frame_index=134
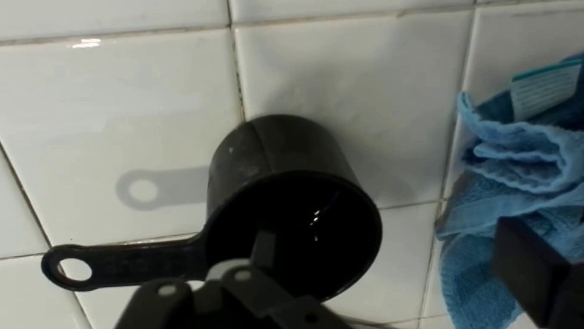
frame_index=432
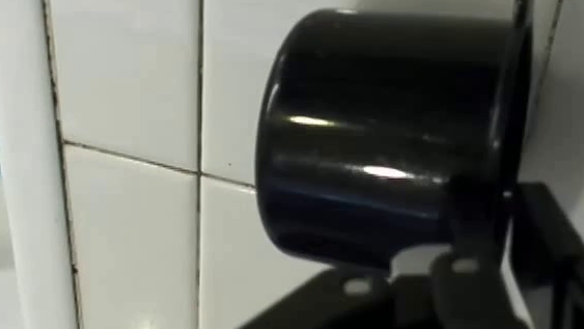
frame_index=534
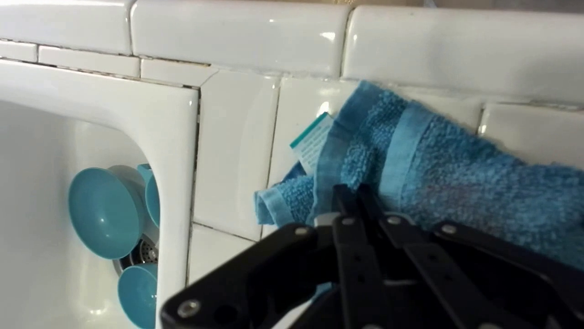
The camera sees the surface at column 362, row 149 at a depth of 16.9 centimeters.
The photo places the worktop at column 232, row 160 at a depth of 22.3 centimeters.
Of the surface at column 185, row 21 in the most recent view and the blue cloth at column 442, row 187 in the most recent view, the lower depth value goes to the blue cloth at column 442, row 187 in the most recent view.
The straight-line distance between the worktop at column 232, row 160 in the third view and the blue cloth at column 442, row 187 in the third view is 13.0 centimeters.
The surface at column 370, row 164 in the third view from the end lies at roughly 23.8 centimeters from the camera.
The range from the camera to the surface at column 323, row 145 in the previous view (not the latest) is 17.9 centimeters.
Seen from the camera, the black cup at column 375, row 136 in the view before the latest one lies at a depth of 17.3 centimeters.
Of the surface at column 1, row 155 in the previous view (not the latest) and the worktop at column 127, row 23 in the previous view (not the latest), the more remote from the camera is the surface at column 1, row 155 in the previous view (not the latest).
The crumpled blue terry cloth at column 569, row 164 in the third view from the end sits 17.3 centimeters from the camera.
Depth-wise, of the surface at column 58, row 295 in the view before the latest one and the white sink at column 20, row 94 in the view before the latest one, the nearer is the white sink at column 20, row 94 in the view before the latest one.
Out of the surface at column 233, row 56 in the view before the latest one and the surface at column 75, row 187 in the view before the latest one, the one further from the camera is the surface at column 75, row 187 in the view before the latest one.
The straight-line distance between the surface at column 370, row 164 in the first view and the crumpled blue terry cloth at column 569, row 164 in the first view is 9.5 centimeters.
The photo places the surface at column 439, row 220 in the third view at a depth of 14.9 centimeters.
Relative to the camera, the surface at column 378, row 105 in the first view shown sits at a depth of 22.0 centimeters.
